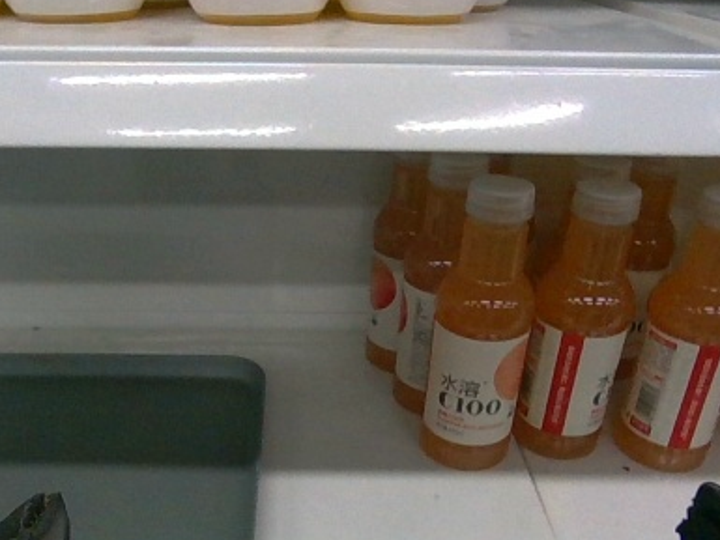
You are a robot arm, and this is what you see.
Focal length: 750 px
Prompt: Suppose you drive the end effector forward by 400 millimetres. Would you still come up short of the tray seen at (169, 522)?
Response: No.

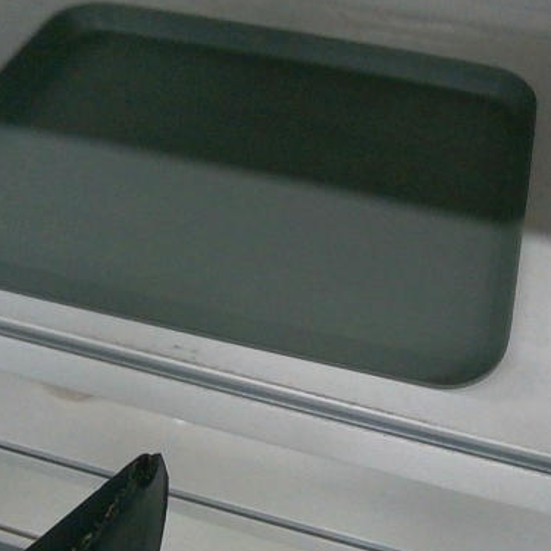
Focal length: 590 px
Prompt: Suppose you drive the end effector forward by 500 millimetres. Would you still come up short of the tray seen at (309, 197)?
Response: No.

